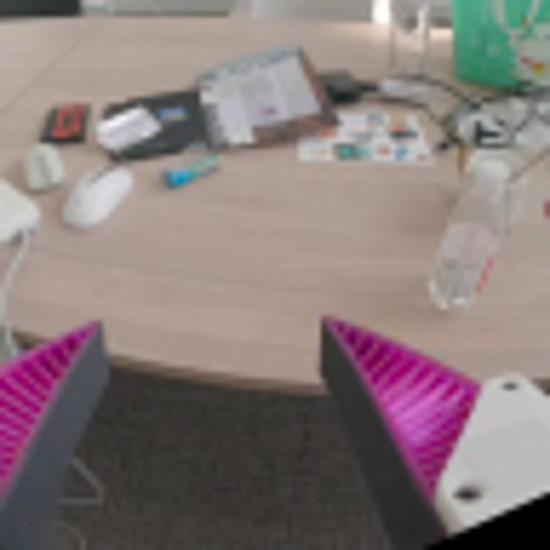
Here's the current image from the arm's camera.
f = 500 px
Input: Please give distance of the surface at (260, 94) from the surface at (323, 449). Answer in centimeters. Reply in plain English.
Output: The segment joining the surface at (260, 94) and the surface at (323, 449) has a length of 101.1 centimeters.
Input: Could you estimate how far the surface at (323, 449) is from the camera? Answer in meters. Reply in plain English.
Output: The depth of the surface at (323, 449) is 1.385 meters.
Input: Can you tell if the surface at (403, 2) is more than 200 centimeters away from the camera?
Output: No.
